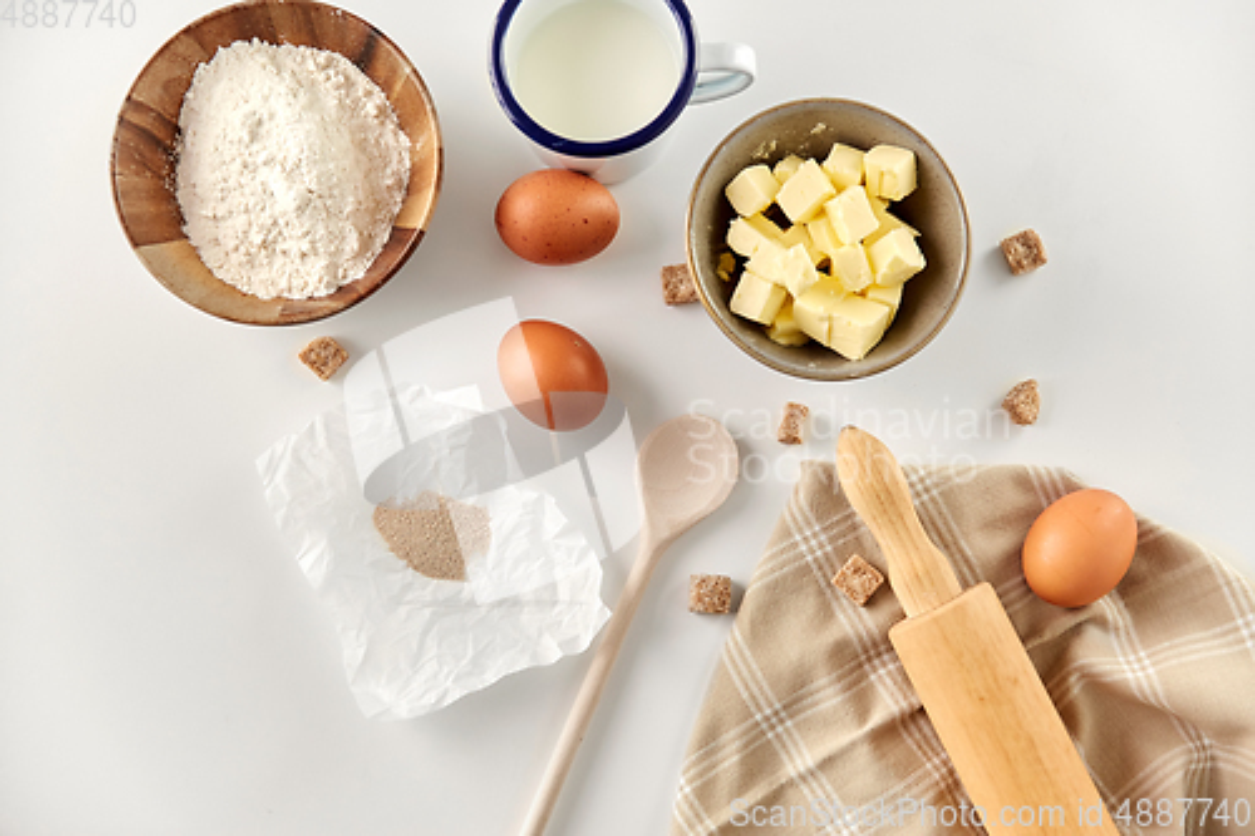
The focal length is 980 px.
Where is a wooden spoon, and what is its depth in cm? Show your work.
Pixel: (668, 510)
Edge pixels: (528, 832), (709, 420)
Span in pixels = sqrt((709 - 528)^2 + (832 - 420)^2) = 450 px
True span: about 22.4 cm
Distance = focal length * true span / span in pixels = 980 * 22.4 / 450 = 48.8 cm
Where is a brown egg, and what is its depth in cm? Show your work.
Pixel: (558, 217)
Edge pixels: (498, 214), (618, 219)
Span in pixels = sqrt((618 - 498)^2 + (219 - 214)^2) = 120 px
True span: about 5.6 cm
Distance = focal length * true span / span in pixels = 980 * 5.6 / 120 = 45.7 cm
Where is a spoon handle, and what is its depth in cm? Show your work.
Pixel: (591, 689)
Edge pixels: (530, 834), (653, 541)
Span in pixels = sqrt((653 - 530)^2 + (834 - 541)^2) = 318 px
True span: about 15.4 cm
Distance = focal length * true span / span in pixels = 980 * 15.4 / 318 = 47.5 cm
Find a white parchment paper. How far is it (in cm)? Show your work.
Pixel: (410, 606)
Edge pixels: (272, 448), (560, 656)
Span in pixels = sqrt((560 - 272)^2 + (656 - 448)^2) = 355 px
True span: about 17.7 cm
Distance = focal length * true span / span in pixels = 980 * 17.7 / 355 = 48.9 cm
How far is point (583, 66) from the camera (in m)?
0.438
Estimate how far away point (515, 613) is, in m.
0.486
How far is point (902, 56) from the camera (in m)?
0.501
